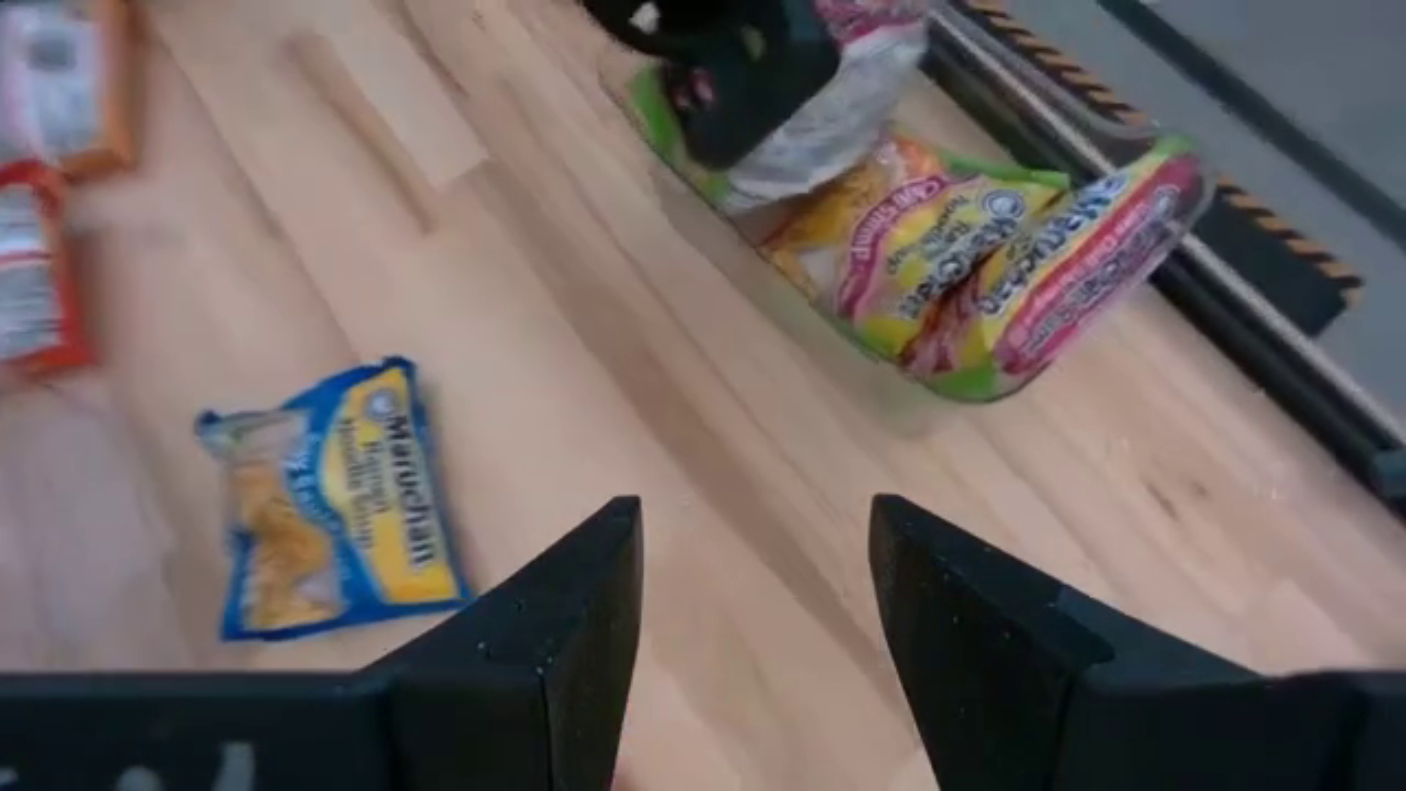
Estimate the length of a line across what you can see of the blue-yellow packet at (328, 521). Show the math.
Physical size ≈ 12.2 cm
Endpoints: (304, 394), (348, 625)
Size in the image = √((348 - 304)² + (625 - 394)²) = 235 px
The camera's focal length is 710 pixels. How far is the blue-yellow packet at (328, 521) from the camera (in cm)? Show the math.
Distance from the camera = focal length · physical size / size in the image = 710 · 12.2 / 235 = 36.9 cm
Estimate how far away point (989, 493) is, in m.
0.375
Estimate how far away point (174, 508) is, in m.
0.402
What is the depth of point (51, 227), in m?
0.432
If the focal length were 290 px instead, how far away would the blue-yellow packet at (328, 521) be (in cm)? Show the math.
Distance from the camera = focal length · physical size / size in the image = 290 · 12.2 / 235 = 15.1 cm
